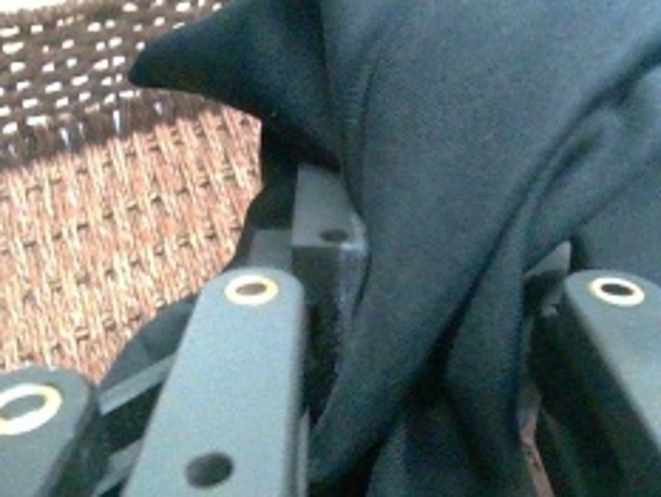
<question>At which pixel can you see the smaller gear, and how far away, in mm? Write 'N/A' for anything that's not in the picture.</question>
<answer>N/A</answer>
<question>Estimate the true distance between pixel (418, 46) and pixel (509, 160). Tell me briefly.</question>
<answer>Close to 24 millimeters.</answer>
